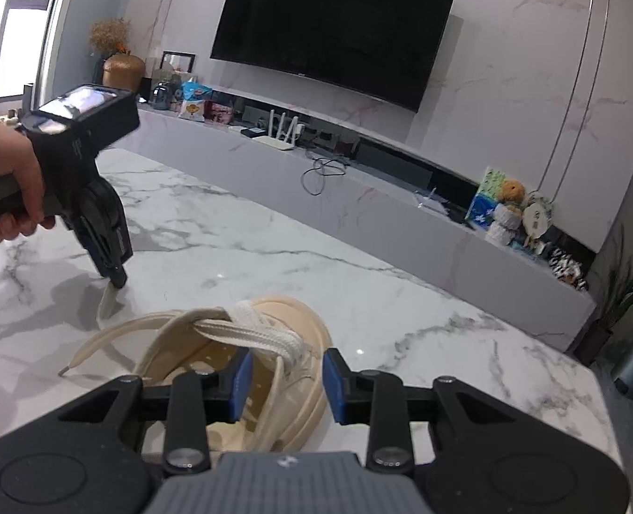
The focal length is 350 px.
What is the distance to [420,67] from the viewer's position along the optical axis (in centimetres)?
142.1

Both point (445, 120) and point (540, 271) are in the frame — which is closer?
point (540, 271)

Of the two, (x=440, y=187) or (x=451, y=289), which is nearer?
(x=451, y=289)

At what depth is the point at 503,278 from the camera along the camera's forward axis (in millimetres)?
1445

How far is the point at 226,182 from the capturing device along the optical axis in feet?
5.78

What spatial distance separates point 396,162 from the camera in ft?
5.81

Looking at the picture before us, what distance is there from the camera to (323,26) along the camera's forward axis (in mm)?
1490

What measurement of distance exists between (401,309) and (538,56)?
165.2 centimetres

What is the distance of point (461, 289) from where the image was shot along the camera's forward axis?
1.53 metres

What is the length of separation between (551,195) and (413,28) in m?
1.05

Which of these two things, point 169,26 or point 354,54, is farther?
point 169,26

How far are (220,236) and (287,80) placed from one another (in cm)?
157.5

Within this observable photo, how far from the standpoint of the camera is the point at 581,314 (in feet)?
4.36

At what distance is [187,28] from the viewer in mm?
1835

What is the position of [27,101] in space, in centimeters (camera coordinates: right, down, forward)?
(-231.9, -132.6, 192.3)

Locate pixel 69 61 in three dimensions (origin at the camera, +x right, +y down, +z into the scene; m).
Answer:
(-1.805, -1.517, 1.838)

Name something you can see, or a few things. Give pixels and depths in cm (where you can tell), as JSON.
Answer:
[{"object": "white router", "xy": [280, 144], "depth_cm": 171.8}, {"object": "white marble tabletop", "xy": [390, 285], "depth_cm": 53.2}, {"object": "brass vase", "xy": [122, 70], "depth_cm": 184.3}, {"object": "dark television", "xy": [333, 32], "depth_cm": 148.8}, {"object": "cream shoe", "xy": [285, 405]}, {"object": "long grey console", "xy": [390, 201], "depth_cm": 152.9}]

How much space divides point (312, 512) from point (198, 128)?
76.88 inches
